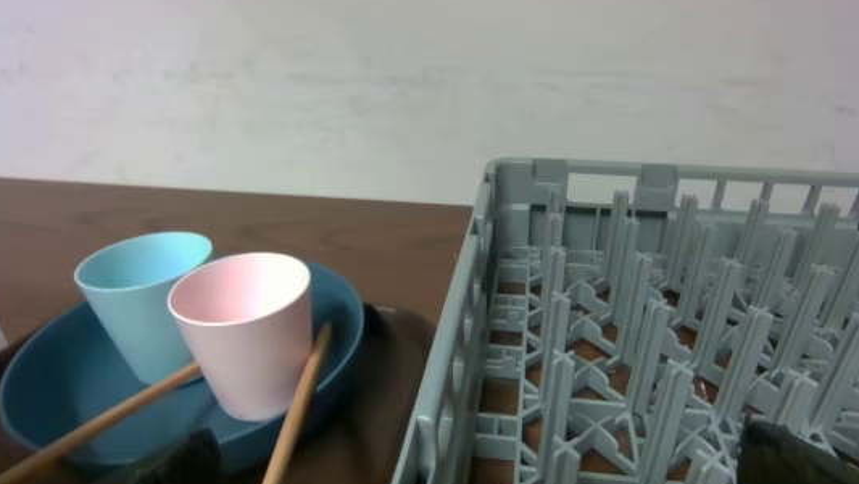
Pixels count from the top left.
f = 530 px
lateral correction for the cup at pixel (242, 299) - 5.7 inches to the left
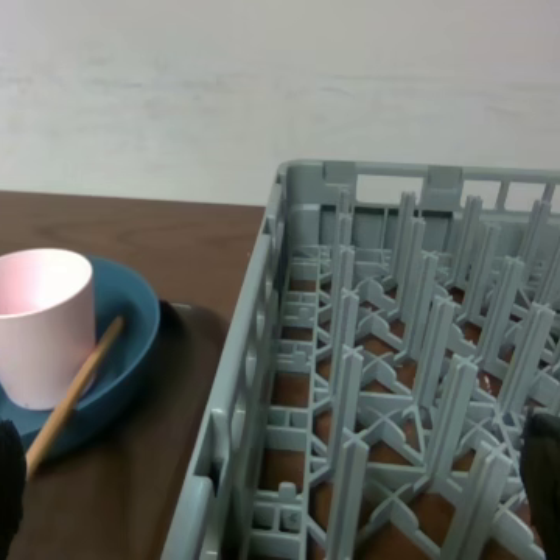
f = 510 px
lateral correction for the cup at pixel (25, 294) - 6.0 inches to the left
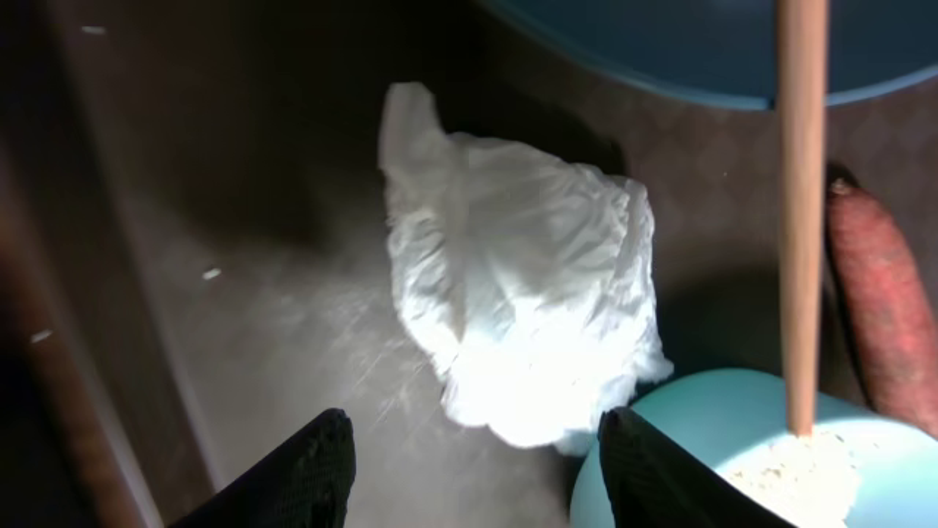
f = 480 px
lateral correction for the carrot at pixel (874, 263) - 4.9 inches to the right
